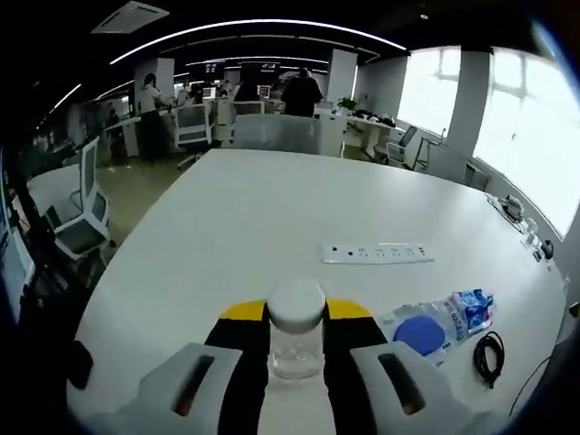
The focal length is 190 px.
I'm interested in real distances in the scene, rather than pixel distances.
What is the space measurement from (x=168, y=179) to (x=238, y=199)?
89.65 inches

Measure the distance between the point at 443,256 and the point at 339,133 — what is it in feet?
9.152

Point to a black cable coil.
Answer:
(489, 350)

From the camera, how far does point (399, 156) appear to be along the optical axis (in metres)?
2.320

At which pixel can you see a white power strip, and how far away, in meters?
(377, 254), 0.374 meters

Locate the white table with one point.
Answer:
(272, 226)

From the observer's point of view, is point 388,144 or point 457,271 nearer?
point 457,271

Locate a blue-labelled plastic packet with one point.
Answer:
(437, 322)

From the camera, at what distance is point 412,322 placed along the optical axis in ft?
0.761

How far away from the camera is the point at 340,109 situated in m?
2.911

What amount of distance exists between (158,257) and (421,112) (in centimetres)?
408.4

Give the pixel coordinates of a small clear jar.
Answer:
(296, 341)

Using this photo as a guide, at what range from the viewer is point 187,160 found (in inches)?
98.36

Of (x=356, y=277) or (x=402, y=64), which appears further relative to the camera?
(x=402, y=64)

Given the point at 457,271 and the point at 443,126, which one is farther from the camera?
the point at 443,126

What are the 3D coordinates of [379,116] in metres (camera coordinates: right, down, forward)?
(1.587, -1.796, 2.844)

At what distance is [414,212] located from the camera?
0.524m

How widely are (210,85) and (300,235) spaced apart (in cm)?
338.1

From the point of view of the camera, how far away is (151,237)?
0.353 metres

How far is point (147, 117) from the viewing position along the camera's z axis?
7.235ft

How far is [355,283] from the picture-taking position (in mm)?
315

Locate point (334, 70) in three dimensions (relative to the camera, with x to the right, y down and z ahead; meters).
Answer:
(1.227, -4.121, 4.192)
